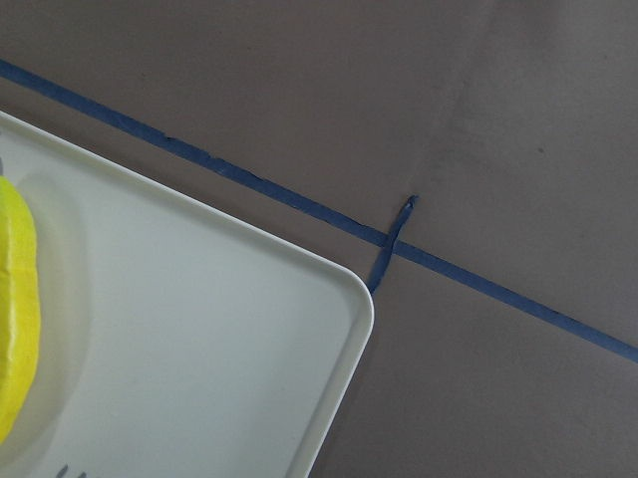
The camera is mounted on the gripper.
**Tell me if point (x=249, y=340) is beyond 20in from the camera.**
no

**What distance is point (x=276, y=21) from the camera at?**
12.5in from the camera.

**Is point (x=611, y=44) in excess of 34in from the lens?**
no

**In this photo, does point (x=412, y=85) lie less than 19in from the point the shot was taken from?**
yes

**How far into the scene is point (x=555, y=404), counting from the camera?**
About 13.4in.

**i need the depth for point (x=600, y=123)**
Estimated at 13.9in.

**I want to know how far point (x=249, y=340) is from point (x=276, y=21).**
That's roughly 8.5in.

**what is distance of point (x=320, y=388) to the camera**
12.2in from the camera.

